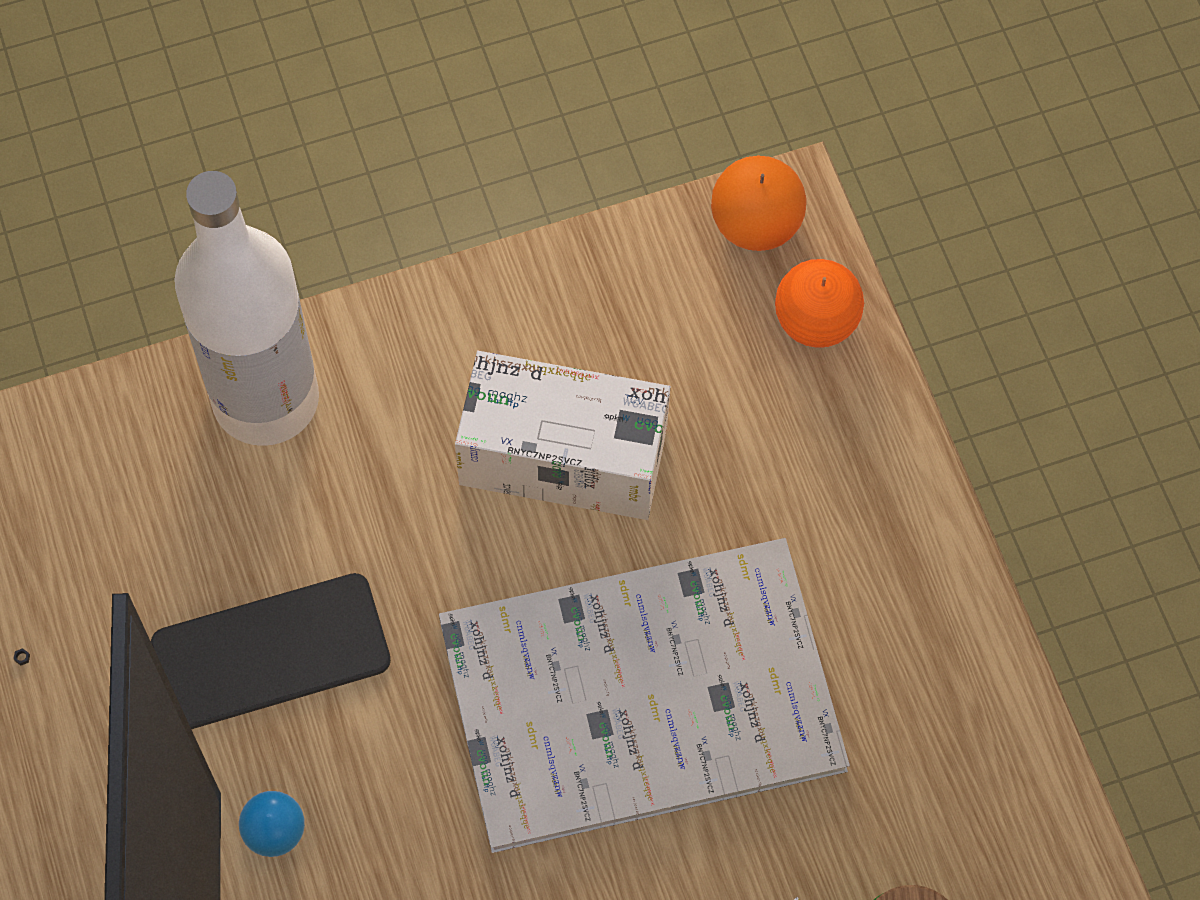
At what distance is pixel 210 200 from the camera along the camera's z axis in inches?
61.82

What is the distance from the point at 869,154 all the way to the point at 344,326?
103.6 centimetres

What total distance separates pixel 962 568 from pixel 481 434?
34.5cm

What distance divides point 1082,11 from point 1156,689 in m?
0.77

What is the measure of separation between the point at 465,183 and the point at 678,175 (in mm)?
224

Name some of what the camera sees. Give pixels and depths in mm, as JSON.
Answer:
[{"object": "box", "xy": [562, 435], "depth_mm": 1759}, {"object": "bottle", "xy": [244, 320], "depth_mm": 1658}]

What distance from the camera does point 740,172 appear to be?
1.86 m

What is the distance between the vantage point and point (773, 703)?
68.91 inches

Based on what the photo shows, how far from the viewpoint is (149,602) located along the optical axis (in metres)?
1.79

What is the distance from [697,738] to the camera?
1.74 meters

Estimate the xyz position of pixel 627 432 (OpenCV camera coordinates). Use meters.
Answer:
(0.019, -0.012, 1.761)

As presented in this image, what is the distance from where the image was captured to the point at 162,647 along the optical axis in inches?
69.61

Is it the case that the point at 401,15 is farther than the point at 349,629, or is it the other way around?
the point at 401,15

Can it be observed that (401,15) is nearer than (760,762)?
No

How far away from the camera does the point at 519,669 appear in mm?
1758

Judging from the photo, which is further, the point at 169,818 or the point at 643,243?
the point at 643,243

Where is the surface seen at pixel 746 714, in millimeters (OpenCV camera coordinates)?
(98, 177, 1747)

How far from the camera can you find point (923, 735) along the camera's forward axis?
1.76 metres
